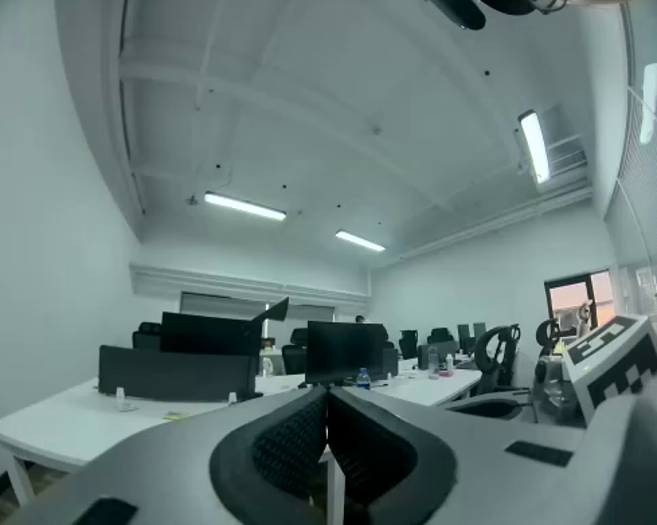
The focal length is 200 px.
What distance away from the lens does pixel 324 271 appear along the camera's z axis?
464.3cm

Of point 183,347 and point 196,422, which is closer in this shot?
point 196,422

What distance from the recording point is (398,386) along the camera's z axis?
1.233m

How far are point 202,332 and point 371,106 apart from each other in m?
2.709

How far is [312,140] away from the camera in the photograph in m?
2.526

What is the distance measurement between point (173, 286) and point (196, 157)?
90.76 inches

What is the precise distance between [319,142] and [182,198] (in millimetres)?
2579

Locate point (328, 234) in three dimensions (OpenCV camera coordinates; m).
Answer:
(0.001, -0.631, 4.504)

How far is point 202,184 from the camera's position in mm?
2849

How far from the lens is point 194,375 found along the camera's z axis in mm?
804

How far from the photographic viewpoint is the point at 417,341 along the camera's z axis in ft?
11.363

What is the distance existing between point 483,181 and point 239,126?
3730 millimetres

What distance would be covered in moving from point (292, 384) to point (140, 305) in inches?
136.38

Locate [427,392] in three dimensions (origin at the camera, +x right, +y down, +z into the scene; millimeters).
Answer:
(625, 794, 1027)

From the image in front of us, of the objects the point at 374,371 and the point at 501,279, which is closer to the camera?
the point at 374,371

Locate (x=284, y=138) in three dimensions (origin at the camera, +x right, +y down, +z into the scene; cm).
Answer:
(-57.4, -165.1, 248.3)

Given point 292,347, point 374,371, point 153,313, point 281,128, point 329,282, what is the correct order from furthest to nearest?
point 329,282
point 153,313
point 281,128
point 292,347
point 374,371

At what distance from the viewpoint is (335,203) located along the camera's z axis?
12.079 ft

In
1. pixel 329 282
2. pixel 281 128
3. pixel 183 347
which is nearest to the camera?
pixel 183 347

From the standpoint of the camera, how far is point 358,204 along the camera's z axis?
371.7 centimetres

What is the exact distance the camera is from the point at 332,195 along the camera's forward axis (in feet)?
11.448

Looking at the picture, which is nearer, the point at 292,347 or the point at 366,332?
the point at 366,332

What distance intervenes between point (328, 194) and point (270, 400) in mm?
3619
